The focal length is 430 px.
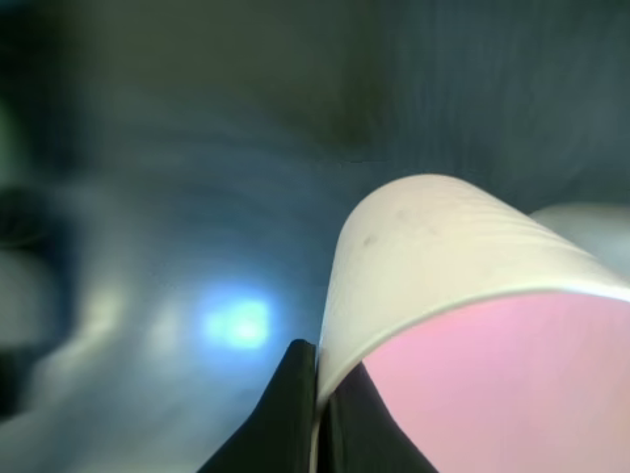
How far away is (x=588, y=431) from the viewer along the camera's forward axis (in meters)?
0.118

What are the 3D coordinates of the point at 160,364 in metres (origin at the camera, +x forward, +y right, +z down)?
(0.249, -0.092, 0.076)

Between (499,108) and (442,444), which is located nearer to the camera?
(442,444)

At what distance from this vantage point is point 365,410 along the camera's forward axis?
0.068 meters

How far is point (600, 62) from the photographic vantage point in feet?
0.966

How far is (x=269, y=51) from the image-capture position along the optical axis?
0.766ft

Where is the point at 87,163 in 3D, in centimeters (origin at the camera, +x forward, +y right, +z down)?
(21.9, -12.0, -3.8)

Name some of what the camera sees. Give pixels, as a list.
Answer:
- pink cup (477, 301)

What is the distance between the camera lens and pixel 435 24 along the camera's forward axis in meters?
0.256

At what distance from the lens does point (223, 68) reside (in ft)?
0.750

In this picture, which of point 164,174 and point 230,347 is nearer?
point 164,174

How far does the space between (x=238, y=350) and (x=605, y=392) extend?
0.193m

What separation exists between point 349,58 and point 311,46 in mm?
23

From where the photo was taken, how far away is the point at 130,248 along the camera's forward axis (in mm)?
233

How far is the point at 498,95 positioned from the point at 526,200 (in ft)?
0.245

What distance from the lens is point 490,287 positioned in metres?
0.071

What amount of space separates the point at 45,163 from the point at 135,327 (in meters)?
0.101

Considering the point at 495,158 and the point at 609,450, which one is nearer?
the point at 609,450
